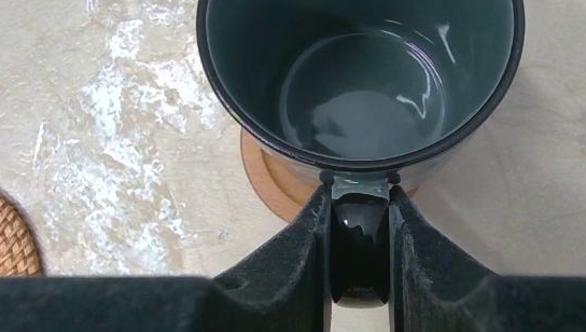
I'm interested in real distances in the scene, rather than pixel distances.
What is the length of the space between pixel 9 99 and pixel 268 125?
152 mm

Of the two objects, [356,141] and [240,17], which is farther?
[356,141]

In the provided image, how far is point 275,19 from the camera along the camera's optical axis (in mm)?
163

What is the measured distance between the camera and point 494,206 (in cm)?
21.6

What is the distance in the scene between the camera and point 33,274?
0.805 ft

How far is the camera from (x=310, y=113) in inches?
7.24

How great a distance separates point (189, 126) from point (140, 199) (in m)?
0.042

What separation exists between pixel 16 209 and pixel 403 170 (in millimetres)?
205

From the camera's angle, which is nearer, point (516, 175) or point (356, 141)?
point (356, 141)

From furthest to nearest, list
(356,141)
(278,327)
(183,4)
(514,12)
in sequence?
(183,4) > (356,141) > (514,12) > (278,327)

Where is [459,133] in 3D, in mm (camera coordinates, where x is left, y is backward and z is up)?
(-42, -113, 8)

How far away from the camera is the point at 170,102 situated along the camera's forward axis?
0.780 feet

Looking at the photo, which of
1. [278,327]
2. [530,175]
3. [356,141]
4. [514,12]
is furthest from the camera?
[530,175]

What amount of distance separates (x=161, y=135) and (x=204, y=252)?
0.198 feet

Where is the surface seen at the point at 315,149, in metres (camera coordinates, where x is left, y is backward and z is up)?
(-0.009, -0.181, 0.007)

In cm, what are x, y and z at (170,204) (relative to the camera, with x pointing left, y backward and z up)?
(5.8, -23.8, -1.8)

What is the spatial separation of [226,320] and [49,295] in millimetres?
16

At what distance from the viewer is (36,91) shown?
0.810 feet

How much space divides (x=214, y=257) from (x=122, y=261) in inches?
1.76

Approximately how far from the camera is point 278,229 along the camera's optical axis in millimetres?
230

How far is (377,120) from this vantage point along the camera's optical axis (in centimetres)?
18.1

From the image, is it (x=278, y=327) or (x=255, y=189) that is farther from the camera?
(x=255, y=189)

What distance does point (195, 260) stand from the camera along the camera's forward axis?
0.774 feet
